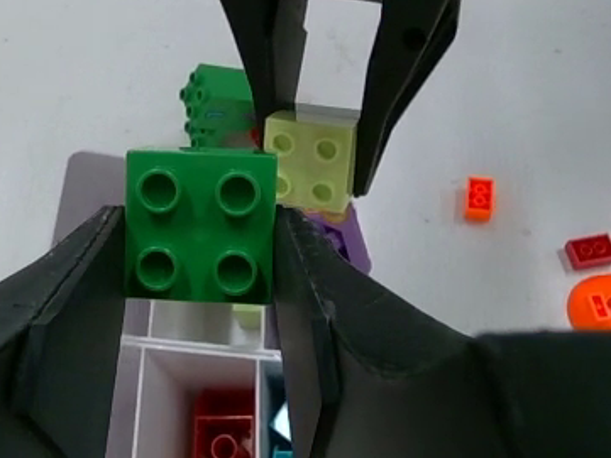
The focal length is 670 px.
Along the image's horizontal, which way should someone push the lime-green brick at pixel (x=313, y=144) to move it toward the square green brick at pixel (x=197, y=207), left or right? left
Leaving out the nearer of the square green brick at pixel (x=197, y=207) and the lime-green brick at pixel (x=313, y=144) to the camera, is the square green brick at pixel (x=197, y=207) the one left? no
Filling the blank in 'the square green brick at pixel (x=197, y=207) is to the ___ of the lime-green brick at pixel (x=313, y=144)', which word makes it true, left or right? left
